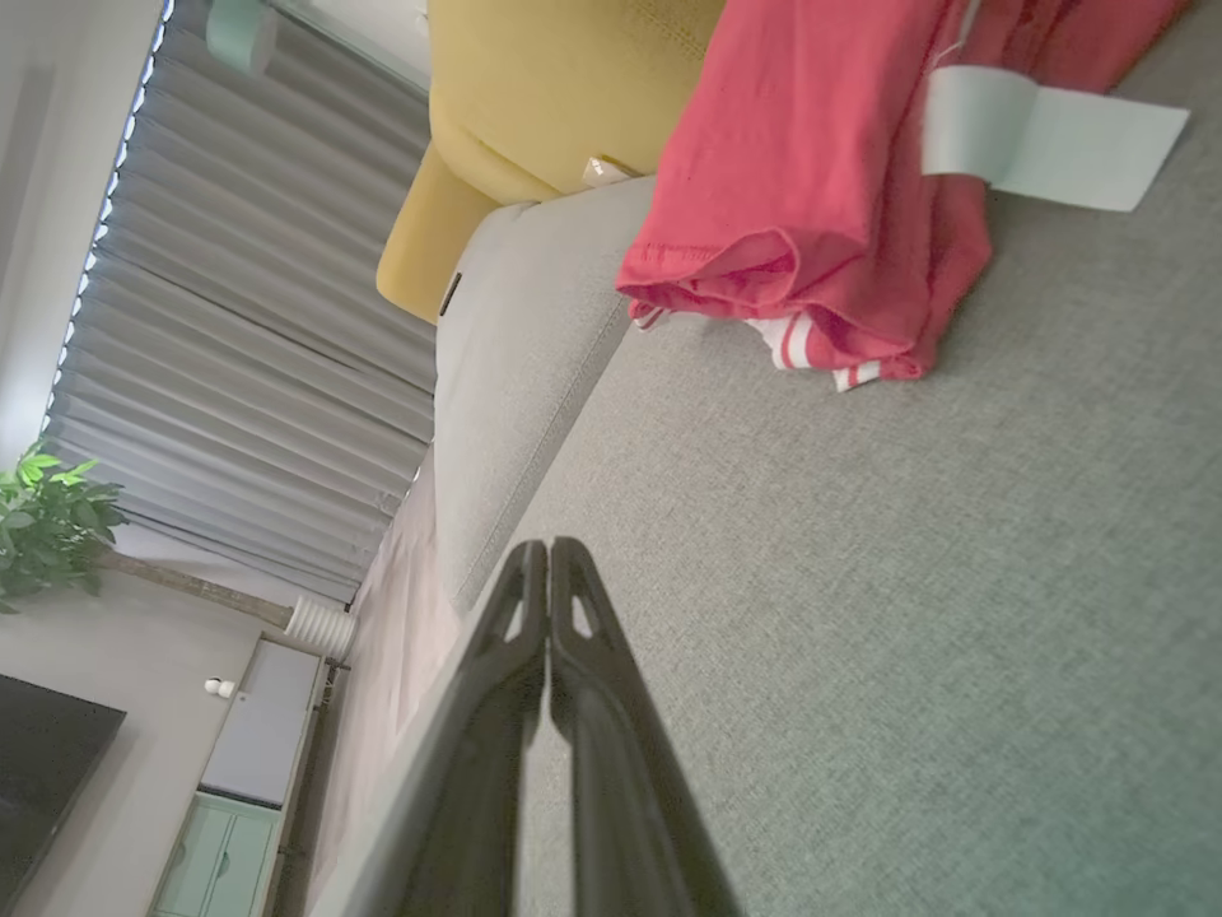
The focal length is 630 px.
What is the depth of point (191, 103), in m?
3.106
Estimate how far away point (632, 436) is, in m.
0.327
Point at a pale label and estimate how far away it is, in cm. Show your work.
Pixel: (1050, 133)
Endpoints: (924, 113), (1163, 166)
Apparent size = √((1163 - 924)² + (166 - 113)²) = 245 px
Physical size ≈ 5.5 cm
Distance from the camera = focal length · physical size / apparent size = 630 · 5.5 / 245 = 14.1 cm
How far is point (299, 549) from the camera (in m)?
4.191
